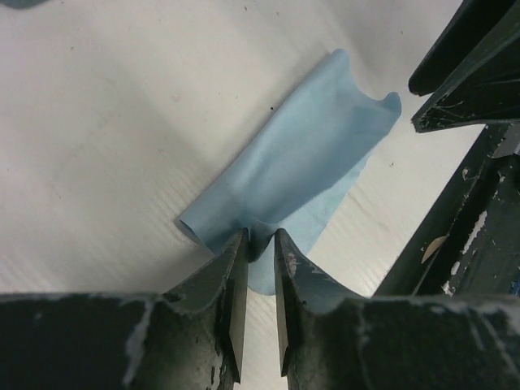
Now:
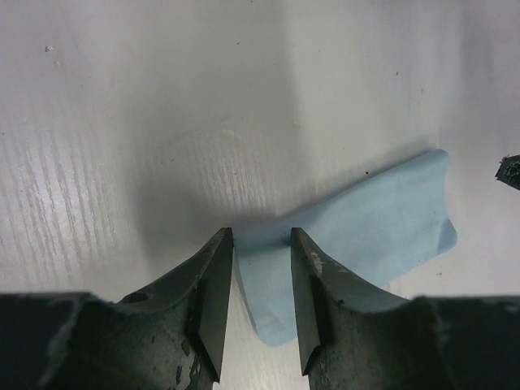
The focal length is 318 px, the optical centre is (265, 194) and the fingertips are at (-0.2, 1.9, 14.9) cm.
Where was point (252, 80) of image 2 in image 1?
[108, 77]
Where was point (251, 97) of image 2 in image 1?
[117, 92]
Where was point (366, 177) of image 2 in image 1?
[273, 112]
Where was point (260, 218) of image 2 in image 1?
[193, 198]
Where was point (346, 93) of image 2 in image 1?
[209, 47]
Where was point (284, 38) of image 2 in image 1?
[117, 23]
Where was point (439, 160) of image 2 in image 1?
[337, 58]
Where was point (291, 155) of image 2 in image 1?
[189, 127]
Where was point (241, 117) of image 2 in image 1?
[118, 115]
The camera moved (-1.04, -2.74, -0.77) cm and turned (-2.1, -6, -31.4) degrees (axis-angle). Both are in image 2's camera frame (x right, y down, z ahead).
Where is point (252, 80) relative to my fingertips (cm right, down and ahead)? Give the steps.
In image 1: (108, 77)
Lens distortion: small
Corrected for the turn = (108, 77) rotated by (2.1, 6, 31.4) degrees = (228, 13)
Disparity in y = 13 − 80 = -67 px
Pixels from centre = 13 − 194 = -181 px
Depth = (focal length × move down − pixels from centre × move ahead) / disparity = (318 × (-2.74) − (-181) × (-0.77)) / (-67) = (-871.32 − 139.37) / (-67) = -1010.69 / (-67) = 15.1 cm
Right of the camera = (x − centre x) × depth / focal length = (252 − 265) × 15.1 / 318 = -0.6 cm
Down from the camera = (y − centre y) × depth / focal length = (80 − 194) × 15.1 / 318 = -5.4 cm
From the fingertips = (right, down, depth) − fingertips = (-0.6, -5.4, 15.1) − (-0.2, 1.9, 14.9) = (-0.4, -7.3, 0.2) cm
Between the fingers? no
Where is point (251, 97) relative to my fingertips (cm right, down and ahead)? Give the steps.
In image 1: (117, 92)
Lens distortion: small
Corrected for the turn = (117, 92) rotated by (2.1, 6, 31.4) degrees = (228, 30)
Disparity in y = 30 − 97 = -67 px
Pixels from centre = 30 − 194 = -164 px
Depth = (focal length × move down − pixels from centre × move ahead) / disparity = (318 × (-2.74) − (-164) × (-0.77)) / (-67) = (-871.32 − 126.28) / (-67) = -997.6 / (-67) = 14.9 cm
Right of the camera = (x − centre x) × depth / focal length = (251 − 265) × 14.9 / 318 = -0.7 cm
Down from the camera = (y − centre y) × depth / focal length = (97 − 194) × 14.9 / 318 = -4.5 cm
From the fingertips = (right, down, depth) − fingertips = (-0.7, -4.5, 14.9) − (-0.2, 1.9, 14.9) = (-0.5, -6.4, 0.0) cm
Between the fingers? no
